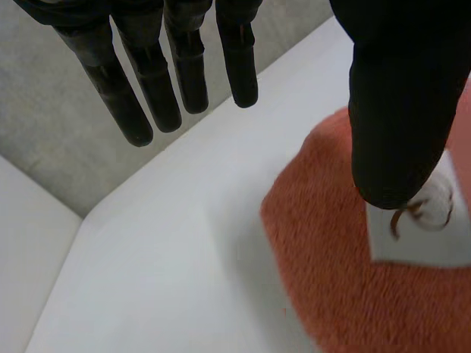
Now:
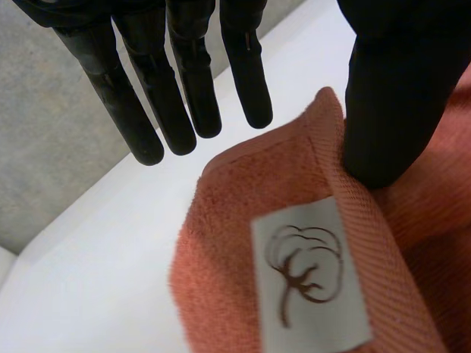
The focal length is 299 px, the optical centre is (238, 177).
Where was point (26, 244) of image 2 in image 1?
[90, 209]
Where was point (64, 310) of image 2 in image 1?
[139, 265]
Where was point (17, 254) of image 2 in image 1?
[82, 218]
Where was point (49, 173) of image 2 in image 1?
[113, 147]
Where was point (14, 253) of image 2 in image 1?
[80, 216]
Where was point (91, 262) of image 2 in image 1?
[158, 227]
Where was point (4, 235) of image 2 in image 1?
[73, 200]
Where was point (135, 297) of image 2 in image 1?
[206, 258]
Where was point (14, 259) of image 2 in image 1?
[81, 222]
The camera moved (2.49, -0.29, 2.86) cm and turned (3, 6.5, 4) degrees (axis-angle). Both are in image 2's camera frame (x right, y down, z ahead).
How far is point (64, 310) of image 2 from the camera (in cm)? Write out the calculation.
In image 1: (139, 265)
Lens distortion: small
Corrected for the turn = (139, 265) rotated by (-3, -6.5, -4) degrees = (105, 295)
Shift in x = 105 - 64 = 41 px
Pixels from centre = 105 - 238 = -133 px
Depth = (focal length * move right - pixels from centre * move ahead) / shift = (299 * 2.49 - (-133) * 2.86) / 41 = (744.51 - (-380.38)) / 41 = 1124.89 / 41 = 27.4 cm
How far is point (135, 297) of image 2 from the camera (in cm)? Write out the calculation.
In image 1: (206, 258)
Lens distortion: small
Corrected for the turn = (206, 258) rotated by (-3, -6.5, -4) degrees = (177, 280)
Shift in x = 177 - 135 = 42 px
Pixels from centre = 177 - 238 = -61 px
Depth = (focal length * move right - pixels from centre * move ahead) / shift = (299 * 2.49 - (-61) * 2.86) / 42 = (744.51 - (-174.46)) / 42 = 918.97 / 42 = 21.9 cm
